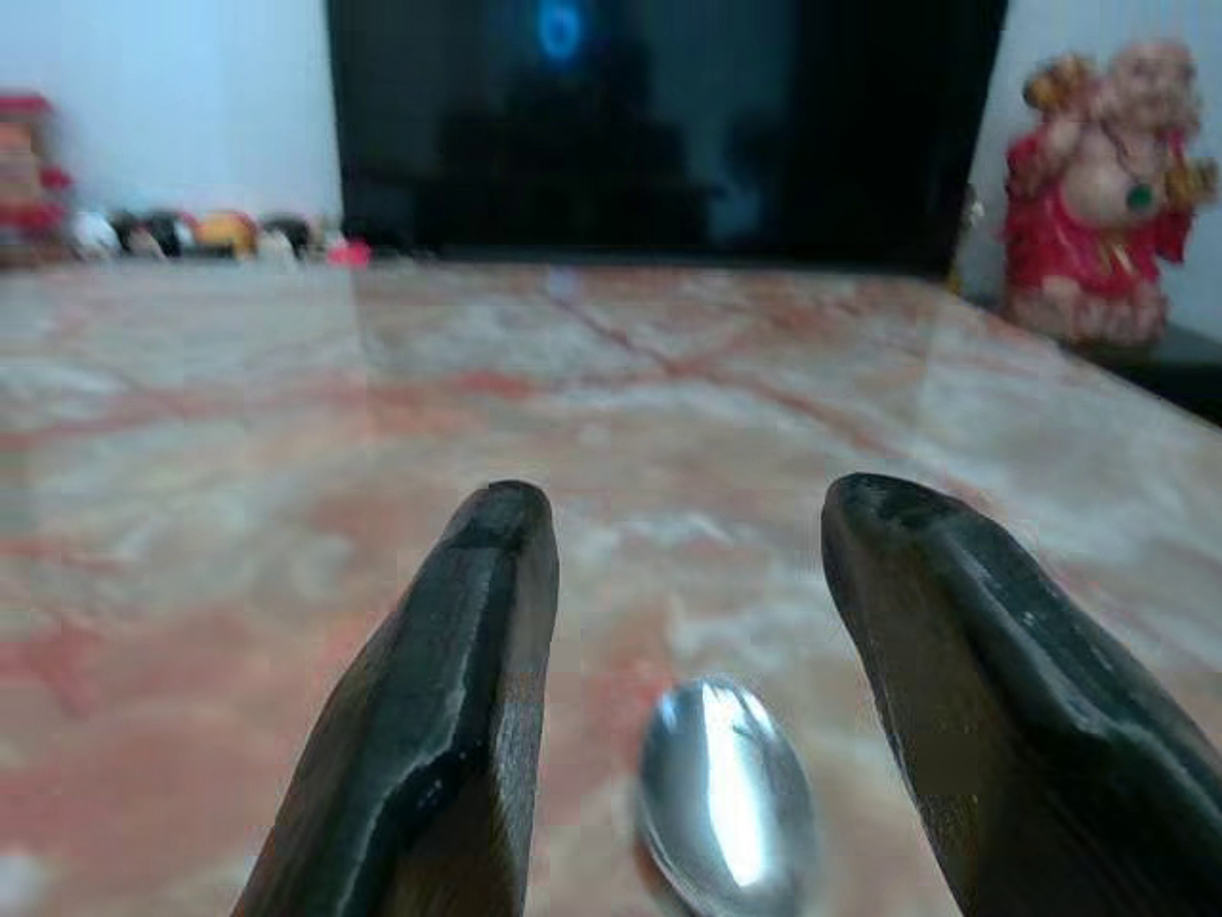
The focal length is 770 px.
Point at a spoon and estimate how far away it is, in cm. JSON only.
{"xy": [728, 816], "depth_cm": 18.2}
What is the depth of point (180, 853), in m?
0.179
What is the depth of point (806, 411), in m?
0.455
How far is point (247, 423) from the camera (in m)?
0.409
